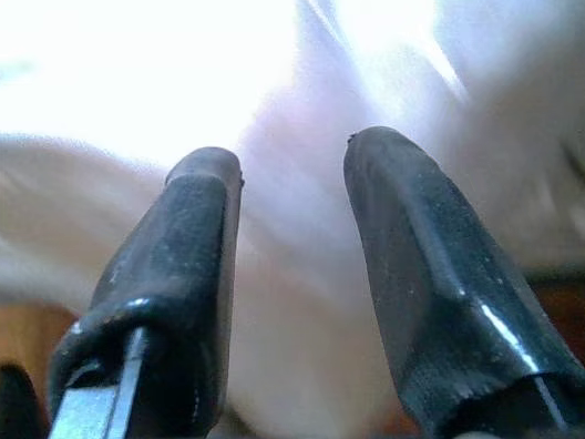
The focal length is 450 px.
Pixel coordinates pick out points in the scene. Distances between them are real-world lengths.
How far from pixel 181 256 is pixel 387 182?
0.04 meters

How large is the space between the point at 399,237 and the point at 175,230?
33 mm

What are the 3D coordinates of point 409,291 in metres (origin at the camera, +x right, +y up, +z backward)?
(0.017, -0.010, -0.064)

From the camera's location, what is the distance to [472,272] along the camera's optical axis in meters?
0.06

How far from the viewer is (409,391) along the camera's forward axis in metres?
0.07

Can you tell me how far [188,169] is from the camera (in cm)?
7.8

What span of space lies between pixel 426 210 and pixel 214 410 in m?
0.04

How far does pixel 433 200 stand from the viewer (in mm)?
65

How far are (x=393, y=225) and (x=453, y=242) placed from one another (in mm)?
12

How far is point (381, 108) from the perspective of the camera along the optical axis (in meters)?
0.12

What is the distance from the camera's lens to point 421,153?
0.08m

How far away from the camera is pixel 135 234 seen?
6.4 centimetres

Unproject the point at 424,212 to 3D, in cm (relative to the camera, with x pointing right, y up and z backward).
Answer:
(1.9, 0.1, -6.3)

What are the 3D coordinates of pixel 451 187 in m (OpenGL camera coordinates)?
(0.025, 0.005, -0.069)

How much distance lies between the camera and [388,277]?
0.07 m

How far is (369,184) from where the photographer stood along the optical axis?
0.08m
